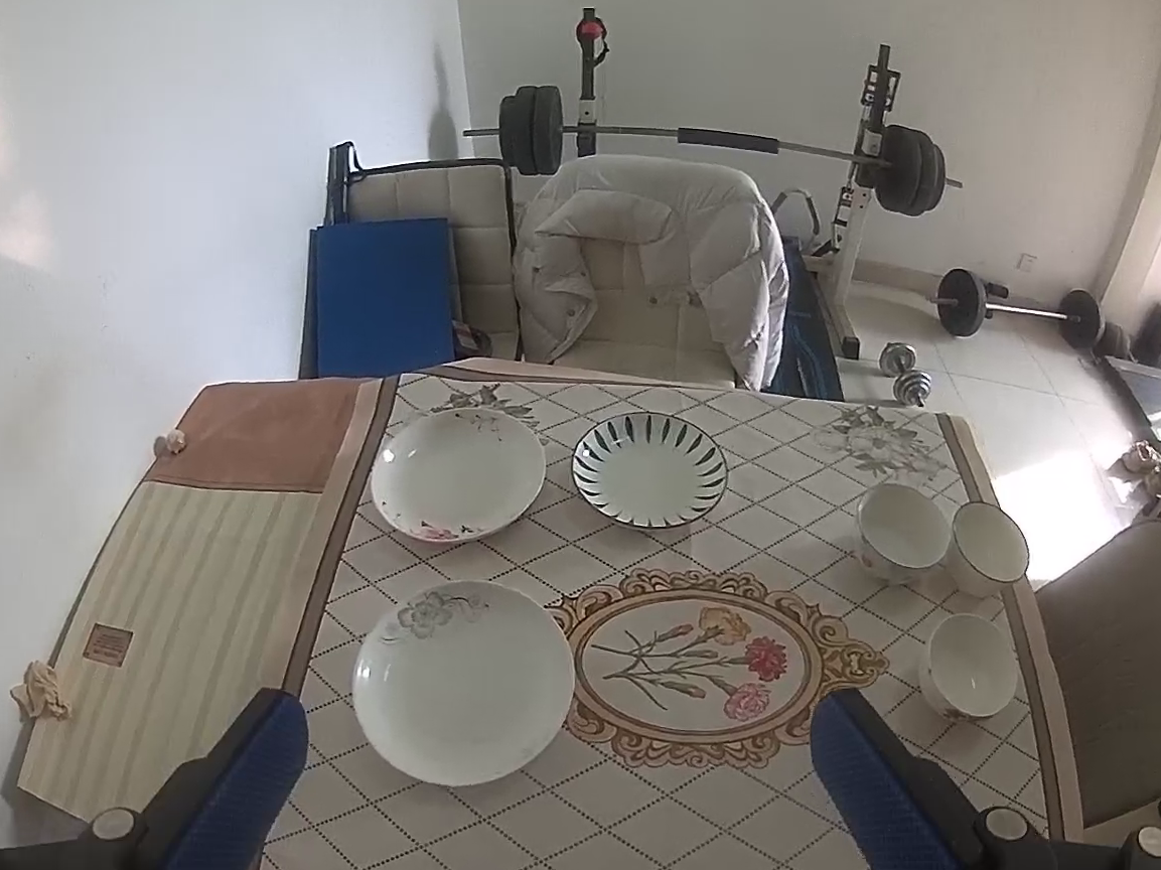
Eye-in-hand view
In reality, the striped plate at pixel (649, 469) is 18.9 cm wide.
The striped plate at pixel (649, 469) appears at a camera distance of 73.1 cm.
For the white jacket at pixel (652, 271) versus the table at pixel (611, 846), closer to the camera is the table.
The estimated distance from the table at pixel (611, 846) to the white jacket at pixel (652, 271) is 111.0 cm.
